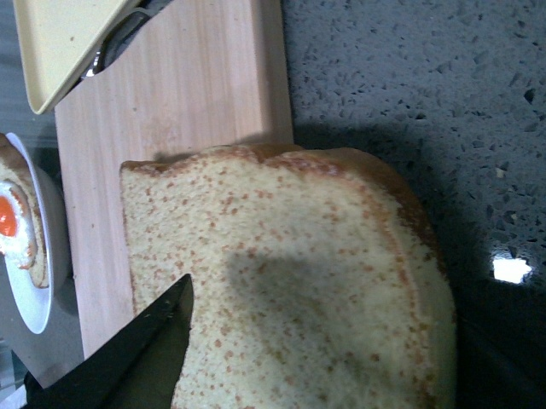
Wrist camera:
how far away is the plate located at (32, 300) from the camera in this shot
Give it in centimeters. Roughly is fine.
38 cm
Estimate how far the plate located at (32, 300) sits to the left or right of the gripper tips. Give it in centimeters. Roughly is fine.
28 cm to the left
